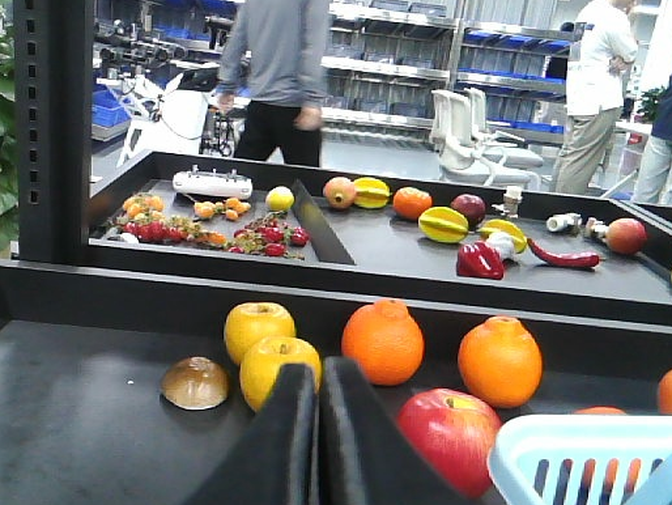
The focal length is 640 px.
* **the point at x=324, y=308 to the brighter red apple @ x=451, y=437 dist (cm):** 28.1
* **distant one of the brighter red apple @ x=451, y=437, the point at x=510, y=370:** point at x=510, y=370
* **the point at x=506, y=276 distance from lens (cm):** 113.3
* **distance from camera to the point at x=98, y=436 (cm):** 57.1
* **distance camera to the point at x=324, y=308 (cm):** 77.4
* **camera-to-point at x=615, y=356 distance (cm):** 82.1
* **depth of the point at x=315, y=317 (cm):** 77.6
